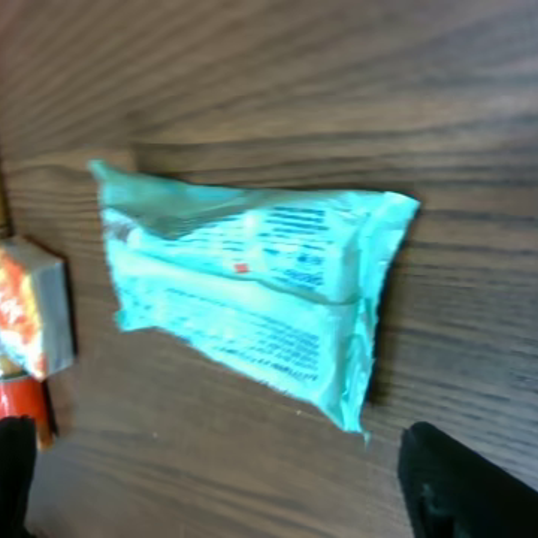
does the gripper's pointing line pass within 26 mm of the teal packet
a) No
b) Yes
b

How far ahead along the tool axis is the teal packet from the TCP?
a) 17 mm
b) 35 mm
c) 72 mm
c

